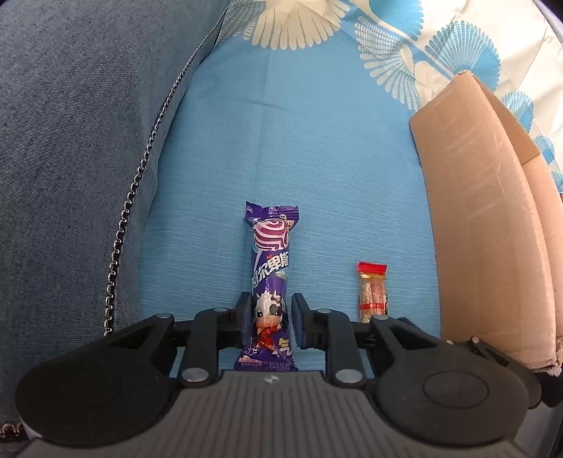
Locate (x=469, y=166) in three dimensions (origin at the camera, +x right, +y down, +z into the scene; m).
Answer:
(0.208, -0.073, 0.213)

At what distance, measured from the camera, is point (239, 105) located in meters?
0.23

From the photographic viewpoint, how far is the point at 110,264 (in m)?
0.11

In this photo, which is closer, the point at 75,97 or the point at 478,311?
the point at 75,97

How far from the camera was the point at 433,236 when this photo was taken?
0.843 feet

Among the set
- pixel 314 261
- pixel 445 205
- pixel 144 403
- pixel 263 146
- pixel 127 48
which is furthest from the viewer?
pixel 445 205

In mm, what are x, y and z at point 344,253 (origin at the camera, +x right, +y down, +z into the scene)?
(58, 15, 209)

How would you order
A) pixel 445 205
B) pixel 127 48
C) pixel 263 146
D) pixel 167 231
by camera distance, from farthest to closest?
pixel 445 205
pixel 263 146
pixel 167 231
pixel 127 48

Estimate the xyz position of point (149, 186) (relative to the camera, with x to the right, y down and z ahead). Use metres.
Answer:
(-0.085, -0.033, 0.162)

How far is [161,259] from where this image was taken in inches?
6.50

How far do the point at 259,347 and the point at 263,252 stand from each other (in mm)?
53

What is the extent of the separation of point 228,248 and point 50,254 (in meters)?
0.13

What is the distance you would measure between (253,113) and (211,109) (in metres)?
0.04

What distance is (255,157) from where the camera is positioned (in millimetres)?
215

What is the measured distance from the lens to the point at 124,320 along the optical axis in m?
0.12

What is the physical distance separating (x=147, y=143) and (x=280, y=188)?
0.11 meters

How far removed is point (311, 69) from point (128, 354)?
0.34 m

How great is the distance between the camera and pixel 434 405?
0.04 meters

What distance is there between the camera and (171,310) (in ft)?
0.51

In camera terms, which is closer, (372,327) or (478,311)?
(372,327)

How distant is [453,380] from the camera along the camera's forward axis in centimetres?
5.0

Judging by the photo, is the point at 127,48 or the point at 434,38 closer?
the point at 127,48

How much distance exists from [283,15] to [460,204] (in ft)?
1.03
